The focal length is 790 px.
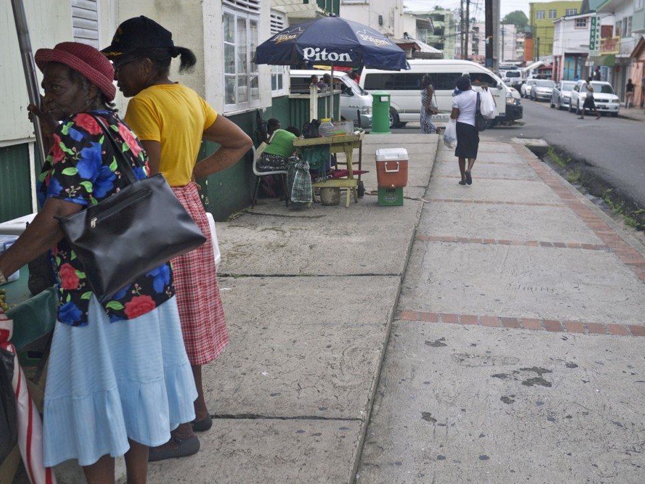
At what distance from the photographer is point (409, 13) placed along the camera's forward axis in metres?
63.0

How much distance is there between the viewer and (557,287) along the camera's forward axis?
21.9ft

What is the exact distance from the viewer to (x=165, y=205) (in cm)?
269

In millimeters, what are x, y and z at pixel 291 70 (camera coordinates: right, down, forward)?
(-850, -4719, 21670)

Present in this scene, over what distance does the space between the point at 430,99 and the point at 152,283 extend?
18729mm

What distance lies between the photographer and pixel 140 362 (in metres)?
2.74

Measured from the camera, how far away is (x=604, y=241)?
8.52m

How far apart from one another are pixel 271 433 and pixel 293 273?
118 inches

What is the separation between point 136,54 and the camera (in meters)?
3.28

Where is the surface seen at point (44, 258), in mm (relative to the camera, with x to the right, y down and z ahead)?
(-1108, 66, 3128)

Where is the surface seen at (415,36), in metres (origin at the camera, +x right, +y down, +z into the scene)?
(7.46, -16.52, 63.36)

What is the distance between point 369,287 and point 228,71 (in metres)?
4.10

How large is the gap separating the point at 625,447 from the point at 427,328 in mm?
1951

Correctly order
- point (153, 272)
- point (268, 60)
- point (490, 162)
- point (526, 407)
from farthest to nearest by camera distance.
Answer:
point (490, 162) > point (268, 60) > point (526, 407) > point (153, 272)

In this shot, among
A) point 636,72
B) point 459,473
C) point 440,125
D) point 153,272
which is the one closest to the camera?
point 153,272

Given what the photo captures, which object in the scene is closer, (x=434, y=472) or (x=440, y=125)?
(x=434, y=472)

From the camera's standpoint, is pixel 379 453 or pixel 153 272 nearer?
pixel 153 272

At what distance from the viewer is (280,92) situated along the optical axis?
12764mm

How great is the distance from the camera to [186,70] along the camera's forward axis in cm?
393

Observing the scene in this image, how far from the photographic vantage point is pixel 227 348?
193 inches

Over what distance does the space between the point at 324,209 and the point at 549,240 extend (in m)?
2.82

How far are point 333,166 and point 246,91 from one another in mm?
2316

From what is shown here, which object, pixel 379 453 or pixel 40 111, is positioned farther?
pixel 379 453
